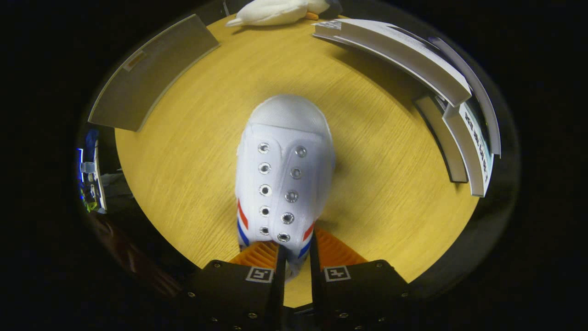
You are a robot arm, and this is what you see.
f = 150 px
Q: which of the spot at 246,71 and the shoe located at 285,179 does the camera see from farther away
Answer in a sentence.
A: Comparing the shoe located at 285,179 and the spot at 246,71, the more distant object is the spot at 246,71.
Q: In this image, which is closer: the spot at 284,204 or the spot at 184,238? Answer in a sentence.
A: Between the spot at 184,238 and the spot at 284,204, the nearer to the camera turns out to be the spot at 284,204.
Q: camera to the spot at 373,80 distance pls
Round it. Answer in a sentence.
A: Along the camera's viewing axis, the spot at 373,80 is 16 cm out.
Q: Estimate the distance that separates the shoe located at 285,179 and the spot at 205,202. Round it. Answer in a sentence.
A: The actual distance between the shoe located at 285,179 and the spot at 205,202 is close to 13 cm.
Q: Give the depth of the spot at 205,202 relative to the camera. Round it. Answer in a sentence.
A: From where the picture was taken, the spot at 205,202 is about 16 cm away.
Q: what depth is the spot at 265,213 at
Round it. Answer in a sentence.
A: The camera sees the spot at 265,213 at a depth of 11 cm.
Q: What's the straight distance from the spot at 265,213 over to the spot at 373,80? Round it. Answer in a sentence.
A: The real-world distance between the spot at 265,213 and the spot at 373,80 is approximately 24 cm.
